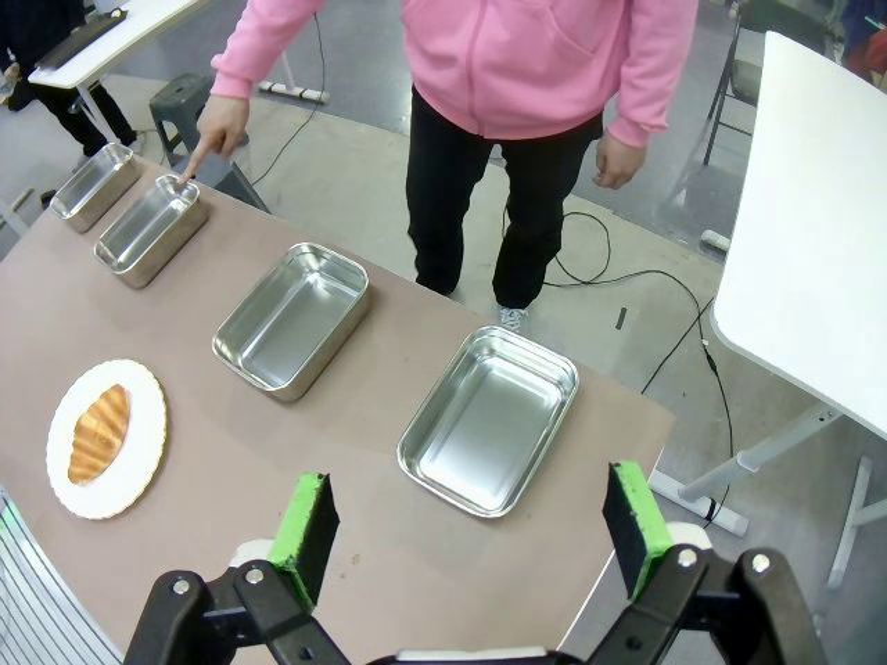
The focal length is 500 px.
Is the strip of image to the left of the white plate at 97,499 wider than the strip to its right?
No.
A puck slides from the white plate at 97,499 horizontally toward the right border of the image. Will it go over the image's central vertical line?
Yes.
